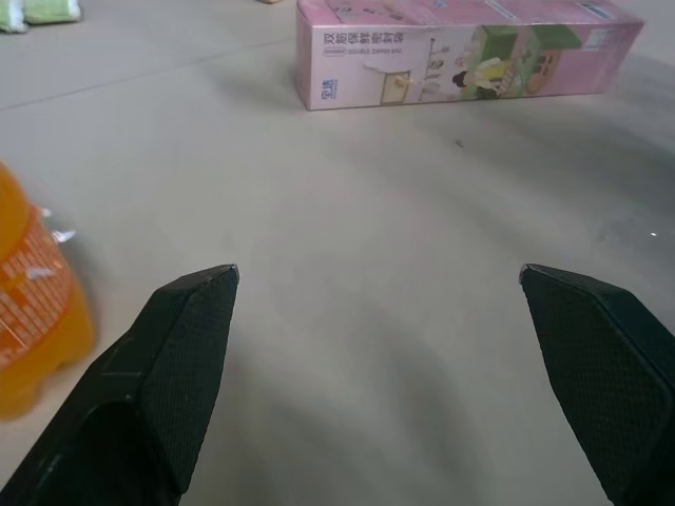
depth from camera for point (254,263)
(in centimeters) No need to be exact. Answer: roughly 18 cm
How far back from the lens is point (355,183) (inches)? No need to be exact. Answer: roughly 9 in
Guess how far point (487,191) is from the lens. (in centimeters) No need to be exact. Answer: roughly 22 cm
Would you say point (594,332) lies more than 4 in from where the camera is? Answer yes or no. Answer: no
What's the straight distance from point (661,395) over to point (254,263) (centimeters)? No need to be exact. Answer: roughly 14 cm
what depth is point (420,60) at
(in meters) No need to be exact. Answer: roughly 0.28 m
